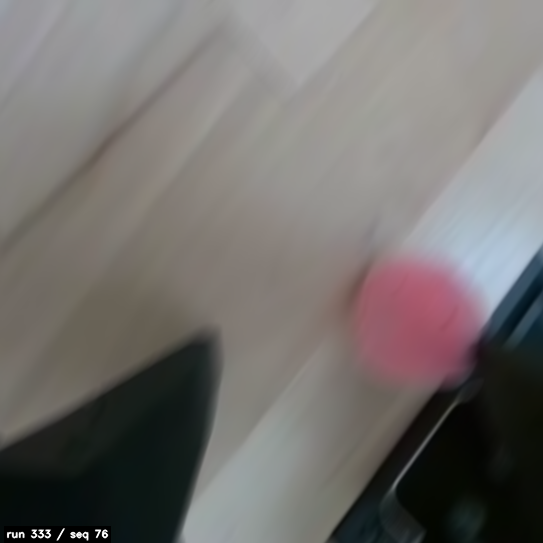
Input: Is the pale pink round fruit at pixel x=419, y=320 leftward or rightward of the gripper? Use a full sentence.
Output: The pale pink round fruit at pixel x=419, y=320 is positioned to the gripper's right.
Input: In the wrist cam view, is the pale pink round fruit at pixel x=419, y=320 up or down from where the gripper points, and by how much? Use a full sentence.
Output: To bring the jaws onto the pale pink round fruit at pixel x=419, y=320 vertically in the wrist view, the gripper should travel 0.9 cm up.
